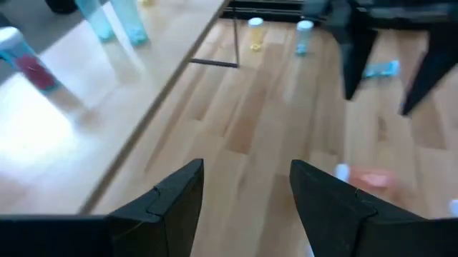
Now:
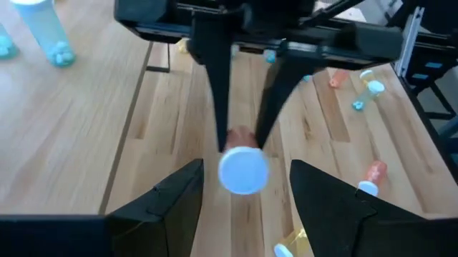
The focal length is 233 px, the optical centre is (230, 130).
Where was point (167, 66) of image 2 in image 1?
[236, 62]
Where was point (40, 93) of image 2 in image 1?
[118, 62]
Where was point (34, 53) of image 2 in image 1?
[123, 38]
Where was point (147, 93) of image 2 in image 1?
[213, 85]
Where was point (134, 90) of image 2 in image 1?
[181, 61]
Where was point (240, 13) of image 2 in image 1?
moved
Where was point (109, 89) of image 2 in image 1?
[162, 60]
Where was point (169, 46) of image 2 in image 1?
[241, 46]
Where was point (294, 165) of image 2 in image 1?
on the gripper
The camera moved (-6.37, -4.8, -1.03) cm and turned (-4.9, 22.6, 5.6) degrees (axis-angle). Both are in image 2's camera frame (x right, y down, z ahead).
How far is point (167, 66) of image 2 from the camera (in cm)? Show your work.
Same point in image 1: (236, 62)
Lens distortion: small
Corrected for the turn = (236, 62) rotated by (4.9, -22.6, -5.6) degrees = (130, 38)
Disparity in x = 130 - 167 = -37 px
Pixels from centre = 130 - 230 = -100 px
Depth = (focal length * move right - pixels from centre * move ahead) / disparity = (233 * (-6.37) - (-100) * (-1.03)) / (-37) = (-1484.21 - 103) / (-37) = -1587.21 / (-37) = 42.9 cm
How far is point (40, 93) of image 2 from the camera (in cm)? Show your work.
Same point in image 1: (118, 62)
Lens distortion: small
Corrected for the turn = (118, 62) rotated by (4.9, -22.6, -5.6) degrees = (-50, 31)
Disparity in x = -50 - 40 = -90 px
Pixels from centre = -50 - 230 = -280 px
Depth = (focal length * move right - pixels from centre * move ahead) / disparity = (233 * (-6.37) - (-280) * (-1.03)) / (-90) = (-1484.21 - 288.4) / (-90) = -1772.61 / (-90) = 19.7 cm
